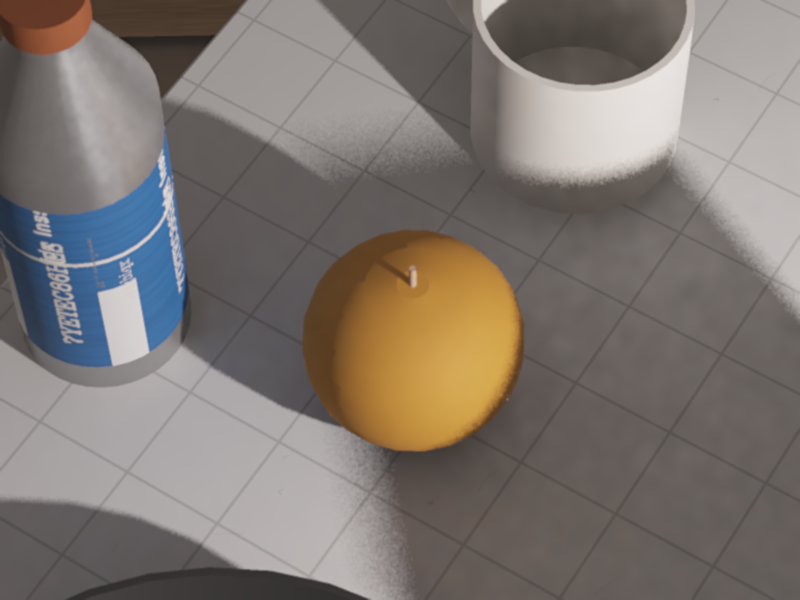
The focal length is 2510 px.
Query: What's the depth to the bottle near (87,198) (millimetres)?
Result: Around 845 mm
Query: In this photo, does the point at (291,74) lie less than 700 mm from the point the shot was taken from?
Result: No
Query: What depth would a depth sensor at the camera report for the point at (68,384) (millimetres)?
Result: Around 948 mm
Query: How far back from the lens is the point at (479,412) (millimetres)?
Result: Around 891 mm
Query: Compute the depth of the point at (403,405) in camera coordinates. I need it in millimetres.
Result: Around 880 mm
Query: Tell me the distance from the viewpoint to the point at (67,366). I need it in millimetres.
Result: Around 938 mm
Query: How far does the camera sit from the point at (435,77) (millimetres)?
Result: Around 1026 mm
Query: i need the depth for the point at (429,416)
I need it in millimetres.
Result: Around 883 mm
